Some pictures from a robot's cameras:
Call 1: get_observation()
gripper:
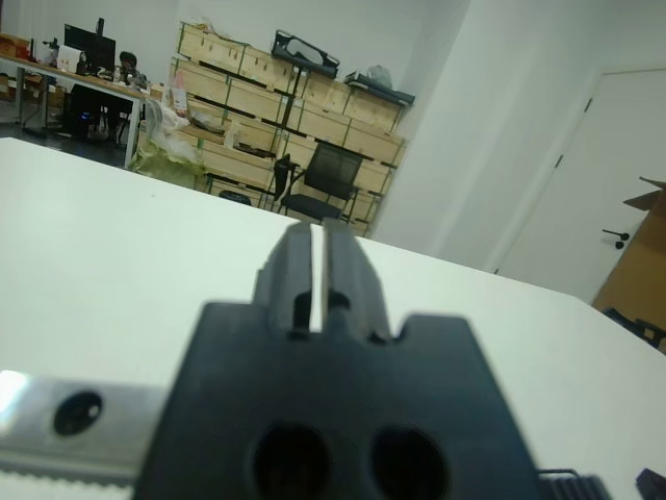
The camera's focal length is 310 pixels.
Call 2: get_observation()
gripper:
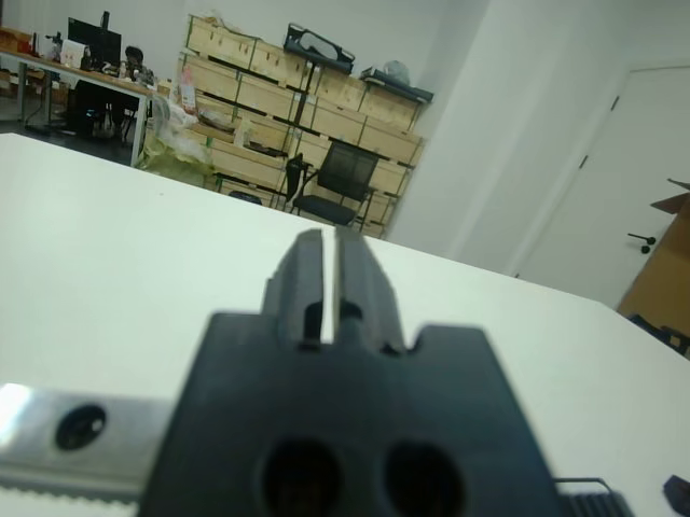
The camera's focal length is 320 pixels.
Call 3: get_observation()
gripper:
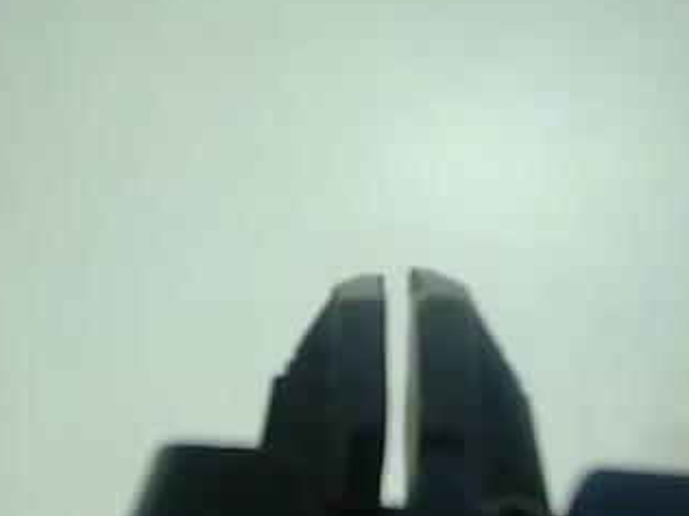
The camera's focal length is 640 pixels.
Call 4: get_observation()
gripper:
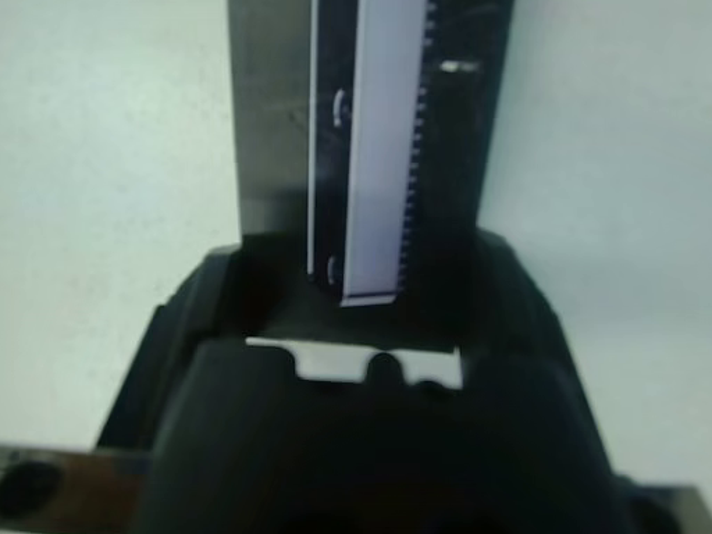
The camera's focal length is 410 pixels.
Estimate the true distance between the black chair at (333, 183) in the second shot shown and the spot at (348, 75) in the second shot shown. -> 0.98 metres
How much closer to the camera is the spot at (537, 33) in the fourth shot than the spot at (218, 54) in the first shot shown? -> 2.58 metres
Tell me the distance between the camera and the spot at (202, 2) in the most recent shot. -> 0.12 metres
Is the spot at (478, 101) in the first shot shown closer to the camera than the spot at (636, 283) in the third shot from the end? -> No
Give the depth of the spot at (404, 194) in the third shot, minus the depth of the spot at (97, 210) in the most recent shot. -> 0.13 metres
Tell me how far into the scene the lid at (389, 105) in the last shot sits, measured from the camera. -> 0.08 metres
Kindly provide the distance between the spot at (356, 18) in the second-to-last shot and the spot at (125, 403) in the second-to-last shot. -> 0.23 metres
